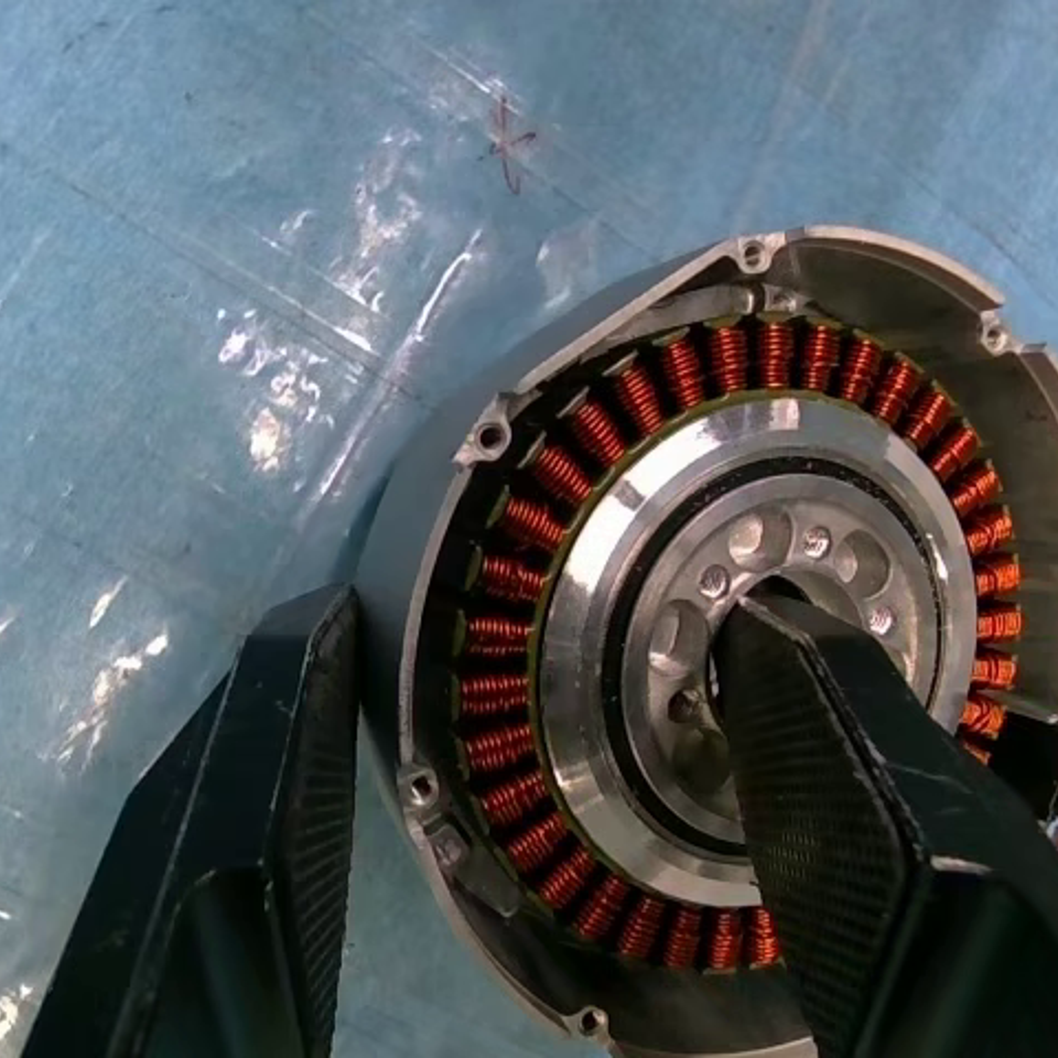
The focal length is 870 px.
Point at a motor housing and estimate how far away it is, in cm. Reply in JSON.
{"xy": [664, 640], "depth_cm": 9.7}
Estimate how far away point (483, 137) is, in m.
0.121
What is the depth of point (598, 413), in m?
0.095
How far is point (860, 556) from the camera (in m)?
0.102
